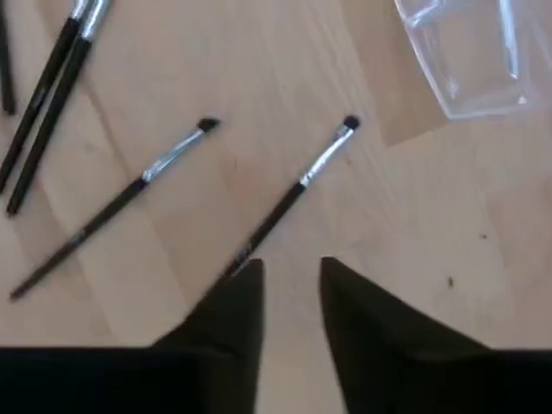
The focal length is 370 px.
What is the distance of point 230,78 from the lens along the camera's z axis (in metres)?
0.195

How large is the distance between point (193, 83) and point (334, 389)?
0.654 ft

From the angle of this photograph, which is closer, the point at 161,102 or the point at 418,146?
the point at 161,102

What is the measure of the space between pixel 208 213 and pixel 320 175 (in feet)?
0.214

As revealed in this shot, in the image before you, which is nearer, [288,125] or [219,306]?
[219,306]

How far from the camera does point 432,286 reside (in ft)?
0.755

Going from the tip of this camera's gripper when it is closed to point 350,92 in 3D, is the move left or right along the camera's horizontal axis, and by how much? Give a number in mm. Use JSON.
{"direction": "right", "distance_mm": 36}

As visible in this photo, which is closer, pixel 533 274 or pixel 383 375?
pixel 383 375

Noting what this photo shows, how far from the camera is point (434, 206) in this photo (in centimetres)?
22.1

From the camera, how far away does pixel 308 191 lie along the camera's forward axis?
0.690 feet

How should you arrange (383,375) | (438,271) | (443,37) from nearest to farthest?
(383,375), (443,37), (438,271)

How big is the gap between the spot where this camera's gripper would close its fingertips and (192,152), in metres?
0.112

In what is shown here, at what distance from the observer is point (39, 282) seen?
19.9cm

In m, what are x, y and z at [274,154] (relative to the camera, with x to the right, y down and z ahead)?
(-0.001, -0.029, 0.204)

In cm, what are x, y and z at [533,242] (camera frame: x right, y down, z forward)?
(15.5, 2.1, 23.3)

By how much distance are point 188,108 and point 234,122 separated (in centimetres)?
2.5

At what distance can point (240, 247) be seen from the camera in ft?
0.691

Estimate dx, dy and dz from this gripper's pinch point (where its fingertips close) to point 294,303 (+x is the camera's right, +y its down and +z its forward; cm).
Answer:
(0.7, 3.7, 11.1)

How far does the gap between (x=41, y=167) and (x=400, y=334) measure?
0.196 m

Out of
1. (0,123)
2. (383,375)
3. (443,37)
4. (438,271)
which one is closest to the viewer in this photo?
(383,375)

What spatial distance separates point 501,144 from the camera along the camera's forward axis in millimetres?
220

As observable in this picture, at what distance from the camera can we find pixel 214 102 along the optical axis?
0.196 meters

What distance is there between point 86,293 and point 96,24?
0.143 metres

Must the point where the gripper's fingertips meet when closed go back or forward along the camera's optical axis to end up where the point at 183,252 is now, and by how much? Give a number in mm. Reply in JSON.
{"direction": "forward", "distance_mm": 97}

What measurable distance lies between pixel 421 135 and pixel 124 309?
0.639 feet

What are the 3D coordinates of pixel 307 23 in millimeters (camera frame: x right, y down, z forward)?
(16, -96, 195)

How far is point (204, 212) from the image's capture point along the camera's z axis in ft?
0.672
